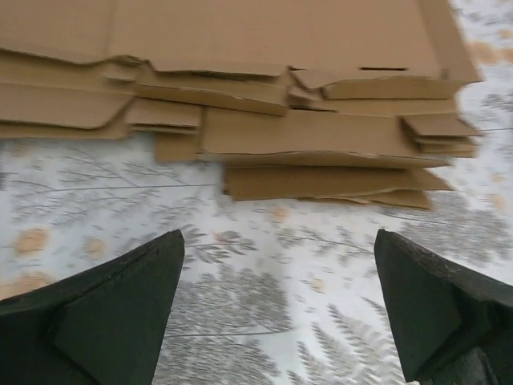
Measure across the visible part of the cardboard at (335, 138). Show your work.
Actual span ≈ 18.2 cm
Edges: (202, 135), (410, 141)
Apparent span = √((410 − 202)² + (141 − 135)²) = 208 px
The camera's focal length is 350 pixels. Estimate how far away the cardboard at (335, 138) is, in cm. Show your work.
Distance from the camera = focal length × actual span ÷ apparent span = 350 × 18.2 ÷ 208 = 30.6 cm
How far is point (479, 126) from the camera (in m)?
0.37
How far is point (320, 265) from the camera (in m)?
0.28
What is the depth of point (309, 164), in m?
0.27
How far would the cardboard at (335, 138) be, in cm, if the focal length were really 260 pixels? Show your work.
Distance from the camera = focal length × actual span ÷ apparent span = 260 × 18.2 ÷ 208 = 22.8 cm
